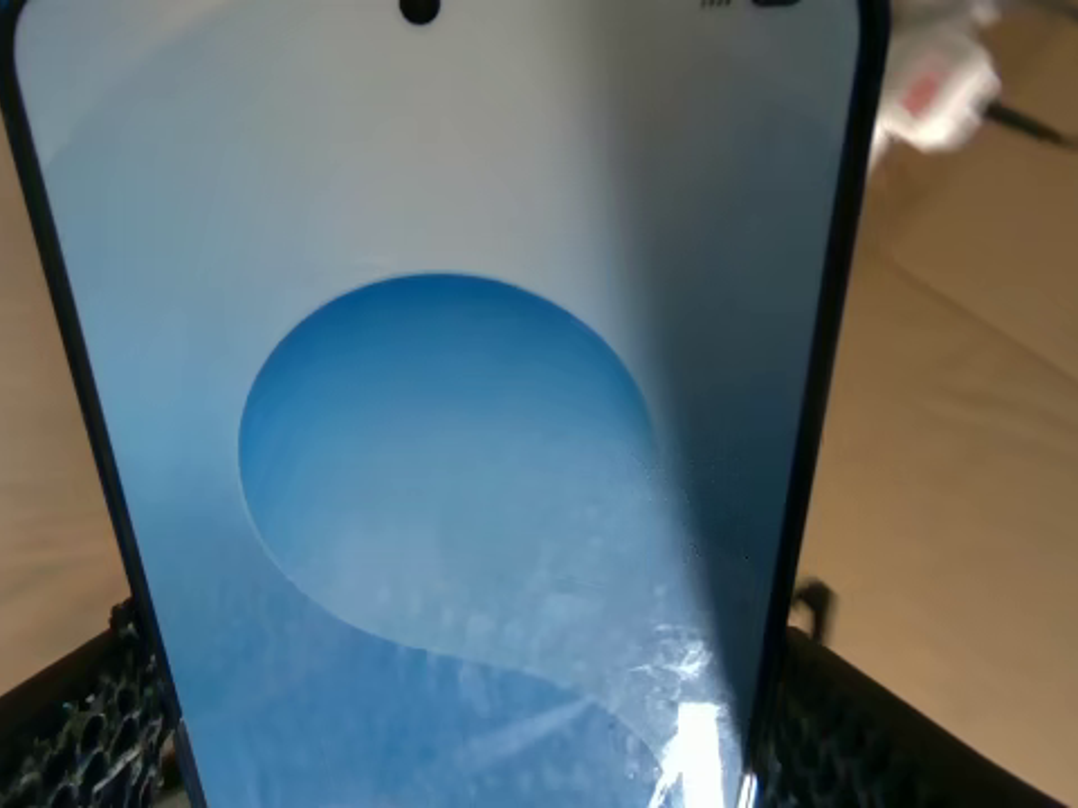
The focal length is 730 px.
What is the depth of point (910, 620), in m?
0.808
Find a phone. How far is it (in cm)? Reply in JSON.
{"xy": [445, 232], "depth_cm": 6.9}
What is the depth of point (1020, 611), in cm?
73.5
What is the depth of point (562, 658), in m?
0.085
